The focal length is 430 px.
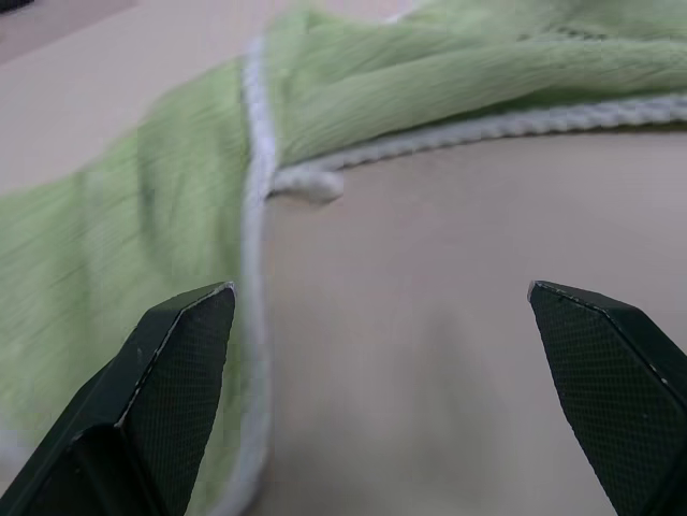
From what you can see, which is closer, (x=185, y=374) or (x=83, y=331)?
(x=185, y=374)

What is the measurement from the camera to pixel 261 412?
0.411 ft

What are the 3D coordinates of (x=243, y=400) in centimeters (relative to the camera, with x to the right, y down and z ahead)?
(-3.0, 4.2, 12.7)

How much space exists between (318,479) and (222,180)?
5.00 inches

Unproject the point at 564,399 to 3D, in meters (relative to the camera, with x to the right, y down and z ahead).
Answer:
(0.046, 0.029, 0.088)

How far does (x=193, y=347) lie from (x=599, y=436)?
0.075 metres

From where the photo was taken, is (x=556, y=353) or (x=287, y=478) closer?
(x=556, y=353)

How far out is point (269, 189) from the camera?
18.1 cm

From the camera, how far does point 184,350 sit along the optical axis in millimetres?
72

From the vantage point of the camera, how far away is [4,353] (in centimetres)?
14.9

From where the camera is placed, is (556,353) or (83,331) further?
(83,331)

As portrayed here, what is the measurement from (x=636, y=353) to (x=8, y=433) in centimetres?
17.2

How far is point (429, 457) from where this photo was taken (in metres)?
0.113

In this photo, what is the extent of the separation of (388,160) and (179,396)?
0.139 meters

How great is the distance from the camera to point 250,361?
0.441 ft

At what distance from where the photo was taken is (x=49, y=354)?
145 millimetres

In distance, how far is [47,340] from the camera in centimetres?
14.9

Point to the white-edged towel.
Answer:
[161,194]
